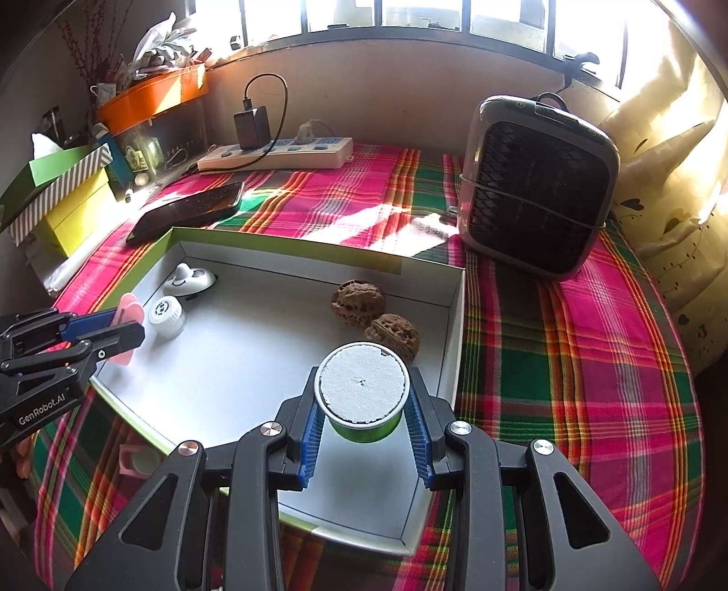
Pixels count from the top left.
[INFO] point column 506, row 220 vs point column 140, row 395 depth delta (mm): 41
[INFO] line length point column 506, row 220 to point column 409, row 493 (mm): 183
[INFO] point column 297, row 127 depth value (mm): 446
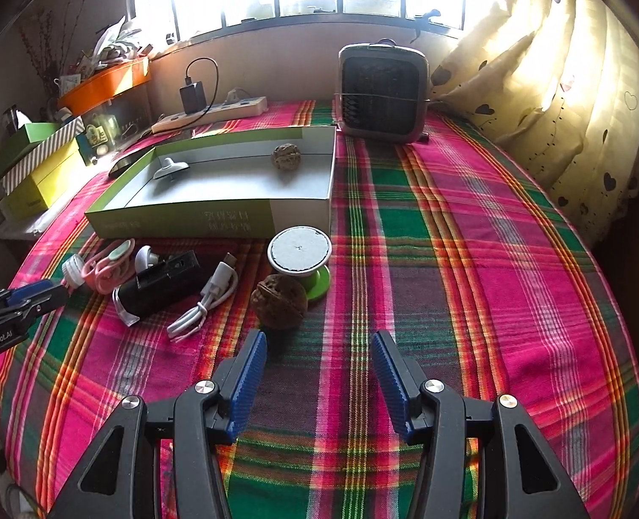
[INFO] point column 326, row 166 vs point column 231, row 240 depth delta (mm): 69
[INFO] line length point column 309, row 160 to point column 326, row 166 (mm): 24
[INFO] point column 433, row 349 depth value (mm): 126
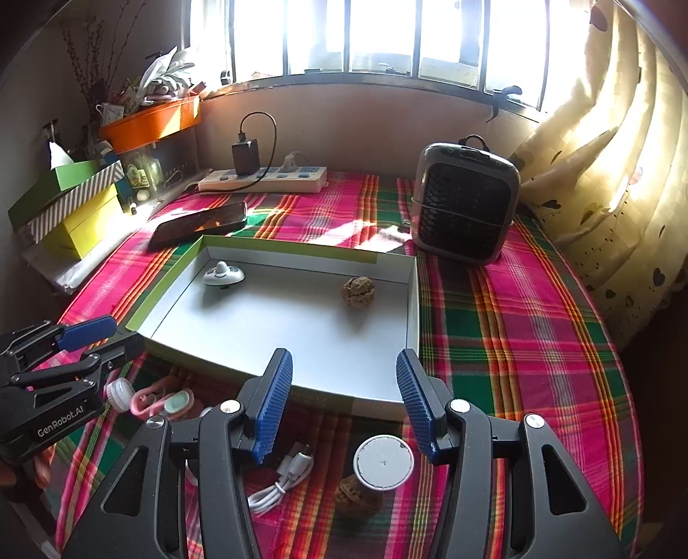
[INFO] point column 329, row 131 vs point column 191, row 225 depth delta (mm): 153
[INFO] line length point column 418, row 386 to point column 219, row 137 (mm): 701
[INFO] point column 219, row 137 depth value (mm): 539
